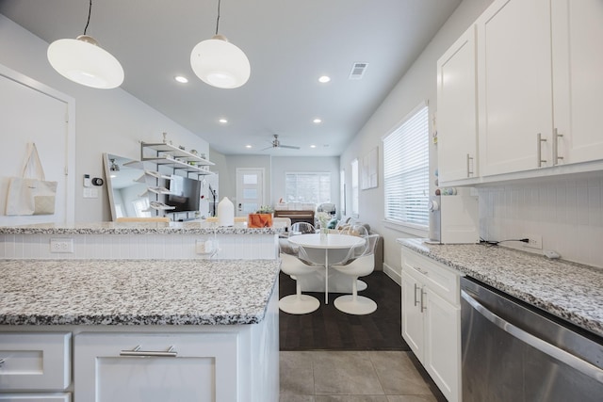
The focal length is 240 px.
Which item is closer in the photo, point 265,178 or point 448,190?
point 448,190

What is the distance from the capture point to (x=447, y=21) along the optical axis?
2.13 metres

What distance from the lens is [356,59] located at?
268 cm

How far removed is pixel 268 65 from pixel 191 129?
3.14 metres

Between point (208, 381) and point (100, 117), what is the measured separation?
3.66 meters

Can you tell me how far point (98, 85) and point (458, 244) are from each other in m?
2.52

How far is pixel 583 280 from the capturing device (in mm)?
966

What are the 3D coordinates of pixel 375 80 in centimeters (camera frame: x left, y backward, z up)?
(-98, -317, 160)

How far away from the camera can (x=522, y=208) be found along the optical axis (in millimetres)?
1502

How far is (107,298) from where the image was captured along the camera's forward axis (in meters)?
0.78

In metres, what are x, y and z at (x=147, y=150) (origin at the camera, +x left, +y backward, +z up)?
(2.52, -3.92, 0.83)

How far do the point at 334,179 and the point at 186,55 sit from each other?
236 inches

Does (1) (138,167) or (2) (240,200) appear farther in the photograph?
(2) (240,200)

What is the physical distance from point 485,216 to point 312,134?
4.26m

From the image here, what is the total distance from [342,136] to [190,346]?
5.59 metres

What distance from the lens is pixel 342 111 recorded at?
4.25 metres

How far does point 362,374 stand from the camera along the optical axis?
1.67 metres

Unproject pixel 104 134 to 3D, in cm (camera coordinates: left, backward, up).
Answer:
(256, -311, 87)

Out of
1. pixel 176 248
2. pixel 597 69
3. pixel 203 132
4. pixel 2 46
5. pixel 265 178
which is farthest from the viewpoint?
pixel 265 178

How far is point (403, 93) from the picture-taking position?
3.10m

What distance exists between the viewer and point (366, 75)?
3.04 m

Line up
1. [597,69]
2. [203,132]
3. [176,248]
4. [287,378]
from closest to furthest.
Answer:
[597,69]
[176,248]
[287,378]
[203,132]

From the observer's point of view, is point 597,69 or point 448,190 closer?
point 597,69
